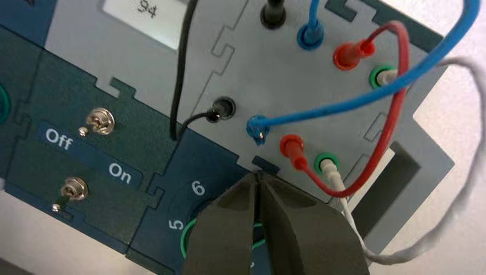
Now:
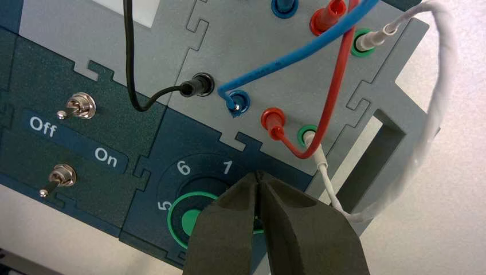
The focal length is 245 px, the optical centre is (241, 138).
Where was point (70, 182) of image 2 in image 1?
[81, 196]
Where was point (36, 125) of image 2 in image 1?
[52, 137]
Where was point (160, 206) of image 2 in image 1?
[171, 225]
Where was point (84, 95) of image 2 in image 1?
[104, 111]
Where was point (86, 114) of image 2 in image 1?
[104, 129]
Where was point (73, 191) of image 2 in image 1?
[82, 205]
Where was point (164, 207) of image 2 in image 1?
[175, 226]
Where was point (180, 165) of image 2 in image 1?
[194, 185]
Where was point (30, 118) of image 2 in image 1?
[47, 130]
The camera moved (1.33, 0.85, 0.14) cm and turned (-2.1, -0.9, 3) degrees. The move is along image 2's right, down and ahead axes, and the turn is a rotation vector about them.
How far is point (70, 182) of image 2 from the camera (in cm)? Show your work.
Same point in image 1: (81, 196)
Lens distortion: small
With the camera's turn undone = (81, 196) rotated by (2.1, 0.9, -3) degrees = (91, 194)
Parallax in x = 91 - 70 = 21 px
Pixels from centre = 91 - 241 = -150 px
Depth = (focal length * move right - pixels from centre * move ahead) / parallax = (245 * 1.33 - (-150) * 0.14) / 21 = (325.85 - (-21)) / 21 = 346.85 / 21 = 16.5 cm
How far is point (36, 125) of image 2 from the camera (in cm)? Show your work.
Same point in image 1: (52, 137)
Lens distortion: small
With the camera's turn undone = (52, 137) rotated by (2.1, 0.9, -3) degrees = (58, 138)
Parallax in x = 58 - 36 = 22 px
Pixels from centre = 58 - 241 = -183 px
Depth = (focal length * move right - pixels from centre * move ahead) / parallax = (245 * 1.33 - (-183) * 0.14) / 22 = (325.85 - (-25.62)) / 22 = 351.47 / 22 = 16.0 cm
